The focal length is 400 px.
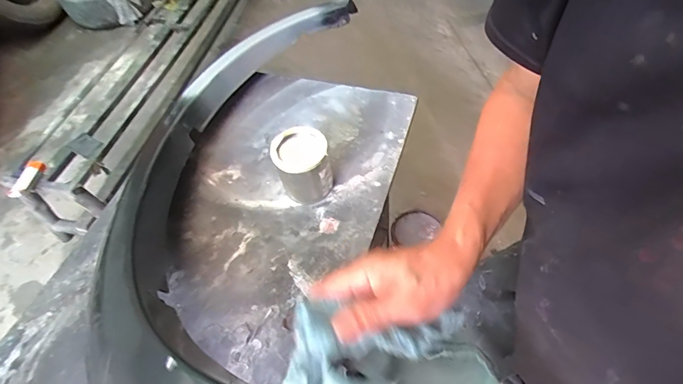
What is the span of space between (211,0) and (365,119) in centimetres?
135.0

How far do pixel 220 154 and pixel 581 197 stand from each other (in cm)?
78.2

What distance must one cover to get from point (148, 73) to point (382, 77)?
3.853 ft

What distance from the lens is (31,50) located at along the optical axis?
5.231 ft

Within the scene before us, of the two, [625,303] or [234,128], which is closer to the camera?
[625,303]

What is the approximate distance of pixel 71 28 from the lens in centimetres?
186.3

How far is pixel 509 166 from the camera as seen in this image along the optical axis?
0.38m

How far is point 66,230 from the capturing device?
144.8 centimetres

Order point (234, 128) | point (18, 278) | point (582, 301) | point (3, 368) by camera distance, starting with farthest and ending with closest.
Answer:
point (18, 278) → point (234, 128) → point (3, 368) → point (582, 301)

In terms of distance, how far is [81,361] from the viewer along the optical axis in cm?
64.6

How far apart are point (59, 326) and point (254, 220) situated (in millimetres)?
370

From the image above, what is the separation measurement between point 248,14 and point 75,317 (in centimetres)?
205.6

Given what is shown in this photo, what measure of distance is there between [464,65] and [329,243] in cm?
175.3

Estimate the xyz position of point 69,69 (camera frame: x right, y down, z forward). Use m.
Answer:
(-1.250, -0.562, 1.844)

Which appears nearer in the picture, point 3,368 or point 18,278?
point 3,368

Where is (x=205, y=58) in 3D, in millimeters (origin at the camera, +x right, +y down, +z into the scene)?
(-700, -692, 2070)

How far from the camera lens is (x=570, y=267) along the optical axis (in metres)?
0.29

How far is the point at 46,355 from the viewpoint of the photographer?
0.65 metres

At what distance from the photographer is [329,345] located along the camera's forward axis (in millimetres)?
308

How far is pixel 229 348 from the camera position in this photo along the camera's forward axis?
65.4 cm

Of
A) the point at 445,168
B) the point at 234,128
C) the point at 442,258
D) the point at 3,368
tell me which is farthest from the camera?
the point at 445,168

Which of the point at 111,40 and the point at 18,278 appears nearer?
the point at 18,278

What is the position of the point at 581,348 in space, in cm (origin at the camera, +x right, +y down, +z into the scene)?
(17.0, 11.1, 28.4)
